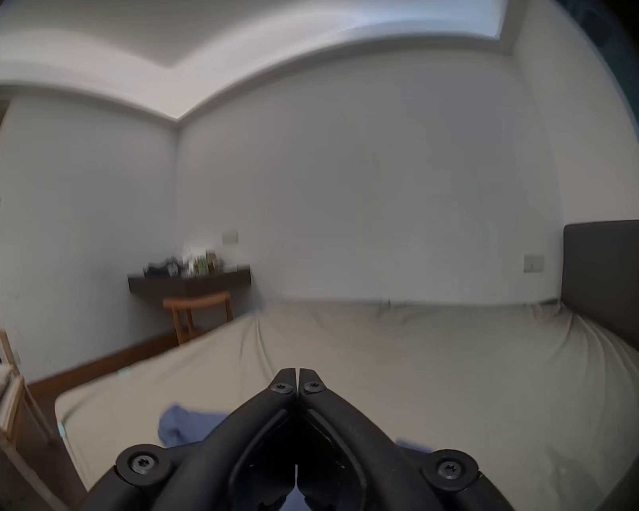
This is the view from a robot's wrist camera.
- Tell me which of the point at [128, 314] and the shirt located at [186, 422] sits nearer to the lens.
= shirt located at [186, 422]
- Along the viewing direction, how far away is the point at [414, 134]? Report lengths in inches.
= 49.1
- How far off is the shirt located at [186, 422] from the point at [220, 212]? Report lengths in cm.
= 171.1
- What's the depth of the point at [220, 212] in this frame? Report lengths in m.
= 1.787
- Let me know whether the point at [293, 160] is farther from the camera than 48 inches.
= Yes.
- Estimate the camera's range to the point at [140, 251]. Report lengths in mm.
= 1635
